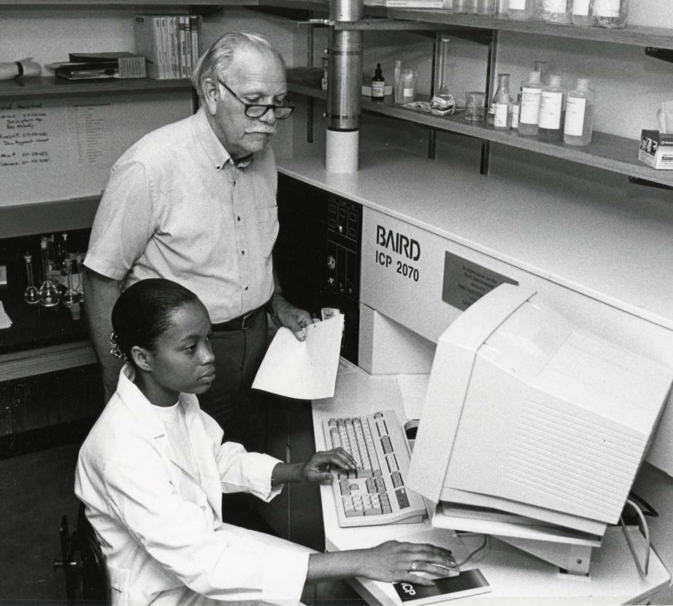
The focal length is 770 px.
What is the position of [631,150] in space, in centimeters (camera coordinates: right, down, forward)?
(68, -35, 177)

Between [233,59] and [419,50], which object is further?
[419,50]

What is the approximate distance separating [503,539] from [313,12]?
2.36 meters

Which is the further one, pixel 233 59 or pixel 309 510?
pixel 309 510

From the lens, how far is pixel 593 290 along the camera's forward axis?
4.75 feet

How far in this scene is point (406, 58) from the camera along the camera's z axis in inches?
107

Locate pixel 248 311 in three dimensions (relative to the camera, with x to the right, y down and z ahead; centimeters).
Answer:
(-24, 2, 207)

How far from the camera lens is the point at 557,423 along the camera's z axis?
4.10ft

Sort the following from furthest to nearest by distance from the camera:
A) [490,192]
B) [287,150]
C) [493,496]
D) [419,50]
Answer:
[287,150] → [419,50] → [490,192] → [493,496]

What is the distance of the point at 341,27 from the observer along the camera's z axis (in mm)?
2172

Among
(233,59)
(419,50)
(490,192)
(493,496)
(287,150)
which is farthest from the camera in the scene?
(287,150)

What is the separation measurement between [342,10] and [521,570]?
1.53m

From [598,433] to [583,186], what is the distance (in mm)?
1068

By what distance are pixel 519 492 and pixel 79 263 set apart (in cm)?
226

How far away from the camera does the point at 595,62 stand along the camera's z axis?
201 cm

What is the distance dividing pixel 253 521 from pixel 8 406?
4.20ft

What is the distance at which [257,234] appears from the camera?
206cm

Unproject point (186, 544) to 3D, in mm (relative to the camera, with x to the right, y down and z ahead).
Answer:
(-263, 424, 1358)

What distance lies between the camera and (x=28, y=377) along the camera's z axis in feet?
10.3

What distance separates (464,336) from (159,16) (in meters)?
2.22

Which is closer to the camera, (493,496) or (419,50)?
(493,496)

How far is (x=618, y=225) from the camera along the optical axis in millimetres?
1846

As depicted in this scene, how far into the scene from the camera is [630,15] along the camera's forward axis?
190 cm
